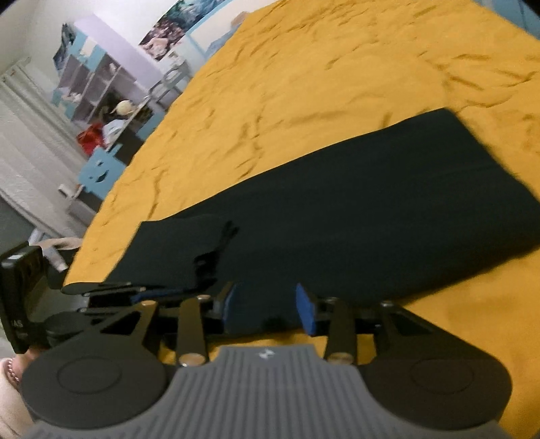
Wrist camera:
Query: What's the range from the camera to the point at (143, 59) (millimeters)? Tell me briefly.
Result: The estimated depth of the point at (143, 59) from the camera is 1691 mm.
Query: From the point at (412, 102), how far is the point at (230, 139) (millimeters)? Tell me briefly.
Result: Taking depth into account, the point at (412, 102) and the point at (230, 139) are 377 mm apart.
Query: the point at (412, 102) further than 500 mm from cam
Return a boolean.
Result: False
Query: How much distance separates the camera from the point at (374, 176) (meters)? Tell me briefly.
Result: The point at (374, 176) lies at roughly 0.222 m from the camera.
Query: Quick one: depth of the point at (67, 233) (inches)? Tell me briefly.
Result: Looking through the camera, the point at (67, 233) is about 76.2 in away.
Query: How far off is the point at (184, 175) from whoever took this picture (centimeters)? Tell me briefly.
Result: Seen from the camera, the point at (184, 175) lies at a depth of 56.6 cm.
